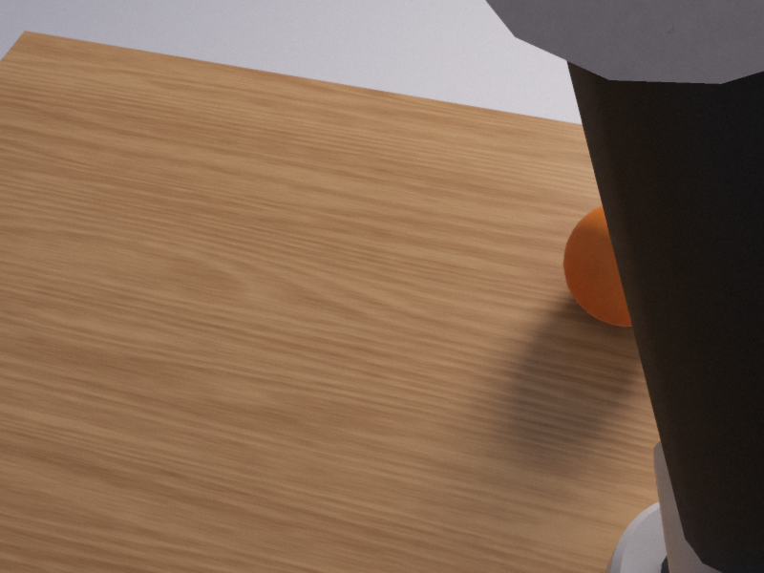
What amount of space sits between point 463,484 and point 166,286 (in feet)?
0.774

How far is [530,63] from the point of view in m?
2.000

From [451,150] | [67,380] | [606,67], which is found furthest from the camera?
[451,150]

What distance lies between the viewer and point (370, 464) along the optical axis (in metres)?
0.539

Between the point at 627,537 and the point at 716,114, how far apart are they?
1.114 feet

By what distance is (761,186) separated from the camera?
196 millimetres

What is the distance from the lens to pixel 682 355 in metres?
0.257

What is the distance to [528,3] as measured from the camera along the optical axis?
0.485ft

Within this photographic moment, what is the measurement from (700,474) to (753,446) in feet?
0.115

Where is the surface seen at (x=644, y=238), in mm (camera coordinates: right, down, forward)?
(63, -12, 225)

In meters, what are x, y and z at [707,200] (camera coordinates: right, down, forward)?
(0.070, -0.019, 0.202)

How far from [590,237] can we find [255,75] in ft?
1.072

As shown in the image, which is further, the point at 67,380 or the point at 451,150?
the point at 451,150

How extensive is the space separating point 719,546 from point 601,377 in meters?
0.226

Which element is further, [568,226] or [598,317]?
[568,226]

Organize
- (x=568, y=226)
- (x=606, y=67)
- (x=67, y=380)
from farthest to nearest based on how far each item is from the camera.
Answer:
1. (x=568, y=226)
2. (x=67, y=380)
3. (x=606, y=67)

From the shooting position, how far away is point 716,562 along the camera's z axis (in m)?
0.368

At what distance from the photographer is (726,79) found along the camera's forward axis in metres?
0.158

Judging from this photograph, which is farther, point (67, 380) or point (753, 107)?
point (67, 380)

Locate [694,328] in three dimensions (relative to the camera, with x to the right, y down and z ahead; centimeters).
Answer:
(8.0, 1.1, 24.1)

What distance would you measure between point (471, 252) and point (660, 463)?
24.1 centimetres

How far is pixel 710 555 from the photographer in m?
0.367

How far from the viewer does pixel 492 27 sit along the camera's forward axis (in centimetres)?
207.8
